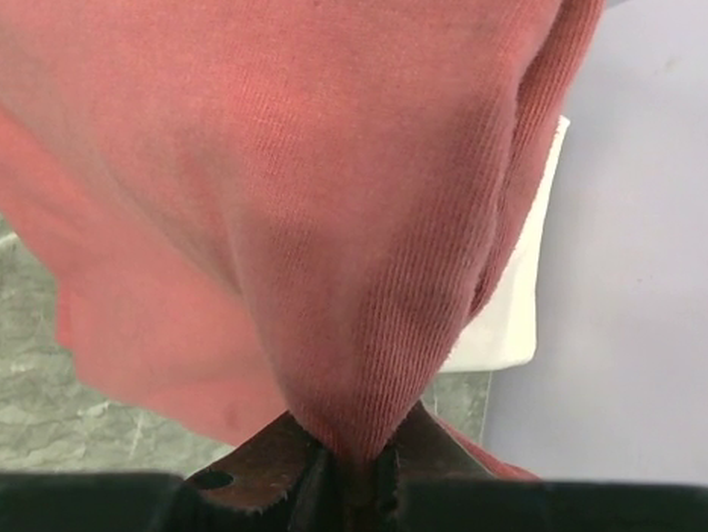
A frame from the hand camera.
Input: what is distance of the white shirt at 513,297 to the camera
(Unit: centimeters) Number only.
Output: 47.0
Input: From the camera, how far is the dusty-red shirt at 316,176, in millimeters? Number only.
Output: 119
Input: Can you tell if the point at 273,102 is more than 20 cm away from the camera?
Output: No.
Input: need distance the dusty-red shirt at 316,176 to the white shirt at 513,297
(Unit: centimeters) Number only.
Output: 37.8
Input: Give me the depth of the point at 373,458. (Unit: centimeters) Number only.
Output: 8.7
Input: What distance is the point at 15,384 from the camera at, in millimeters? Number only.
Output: 339
